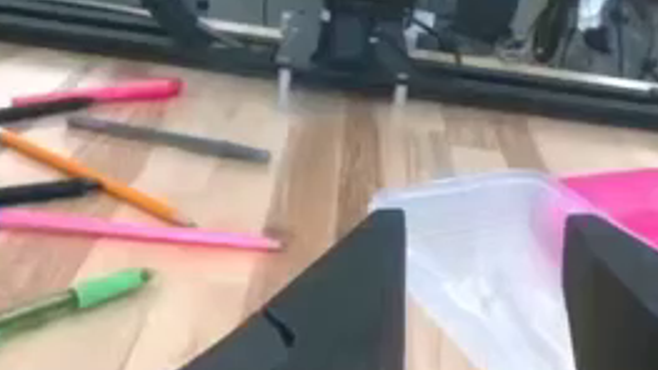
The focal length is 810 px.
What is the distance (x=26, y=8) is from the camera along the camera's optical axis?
80.6 centimetres

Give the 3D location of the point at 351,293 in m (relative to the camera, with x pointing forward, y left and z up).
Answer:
(0.081, -0.002, -0.010)

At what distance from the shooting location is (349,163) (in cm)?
60.5

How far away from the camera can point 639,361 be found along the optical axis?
0.079m

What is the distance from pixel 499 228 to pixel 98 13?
1.615ft

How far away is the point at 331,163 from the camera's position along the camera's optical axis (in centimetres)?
60.1

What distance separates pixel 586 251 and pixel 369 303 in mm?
29

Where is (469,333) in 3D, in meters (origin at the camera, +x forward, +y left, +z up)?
(0.417, -0.072, -0.075)

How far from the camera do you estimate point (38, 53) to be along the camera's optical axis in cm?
73.6

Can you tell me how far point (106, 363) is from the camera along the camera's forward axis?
1.243 feet

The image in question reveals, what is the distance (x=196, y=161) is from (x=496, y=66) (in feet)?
1.348

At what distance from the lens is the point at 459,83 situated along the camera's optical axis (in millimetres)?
761

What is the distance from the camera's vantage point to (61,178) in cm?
53.2

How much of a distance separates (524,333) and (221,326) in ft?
0.509

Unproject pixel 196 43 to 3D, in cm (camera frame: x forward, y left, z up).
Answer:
(75.2, 11.9, 13.0)

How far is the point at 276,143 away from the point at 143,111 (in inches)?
4.33

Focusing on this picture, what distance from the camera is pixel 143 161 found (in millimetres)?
567

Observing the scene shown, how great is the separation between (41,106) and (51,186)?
0.134 meters
